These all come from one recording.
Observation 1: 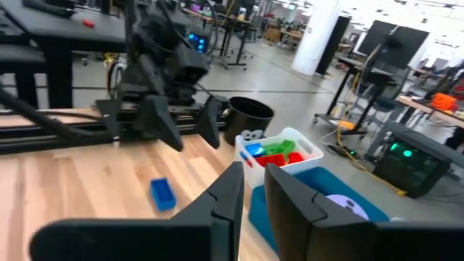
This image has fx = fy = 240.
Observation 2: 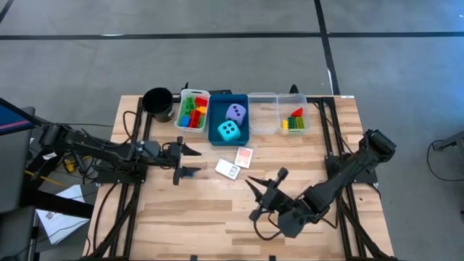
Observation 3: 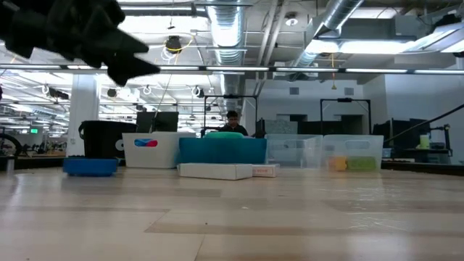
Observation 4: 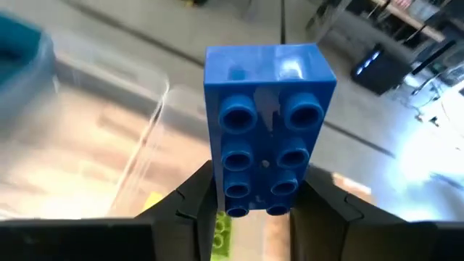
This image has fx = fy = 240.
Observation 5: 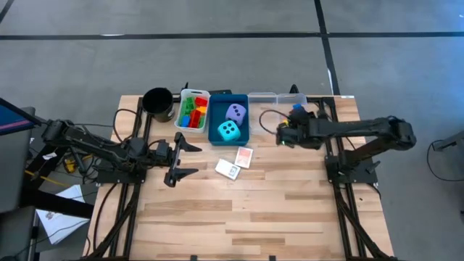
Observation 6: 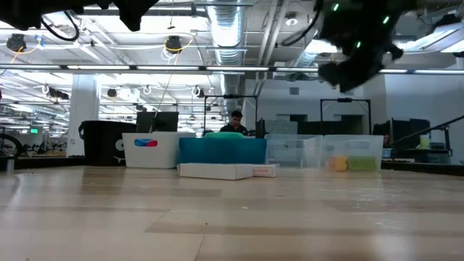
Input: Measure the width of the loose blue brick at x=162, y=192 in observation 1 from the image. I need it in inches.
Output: 1.7 inches.
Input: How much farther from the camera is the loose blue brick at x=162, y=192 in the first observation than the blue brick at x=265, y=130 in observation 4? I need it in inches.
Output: 15.4 inches.
